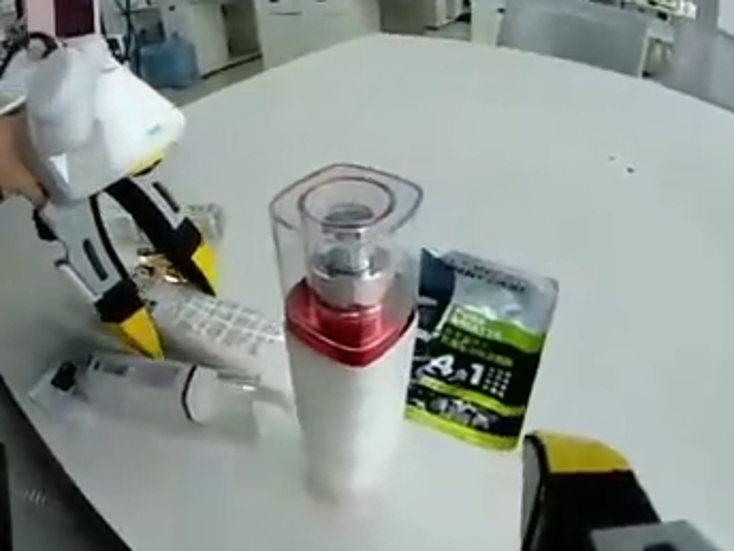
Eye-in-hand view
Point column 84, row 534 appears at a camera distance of 18 centimeters.
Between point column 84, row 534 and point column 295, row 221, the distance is 22 centimeters.
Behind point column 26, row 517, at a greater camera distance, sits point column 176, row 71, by 290 centimeters.
